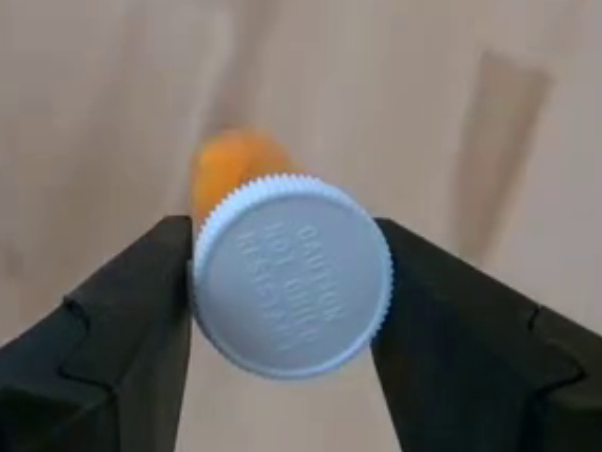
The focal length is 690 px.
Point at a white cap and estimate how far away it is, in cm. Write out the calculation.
Location: (290, 246)
Opposite edges: (292, 176), (292, 379)
Size in pixels = 379 − 176 = 203 px
Physical size ≈ 2.7 cm
Depth = focal length × physical size ÷ size in pixels = 690 × 2.7 ÷ 203 = 9.2 cm
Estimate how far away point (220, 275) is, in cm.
8.9
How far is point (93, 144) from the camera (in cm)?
24.0
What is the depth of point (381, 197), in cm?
25.8
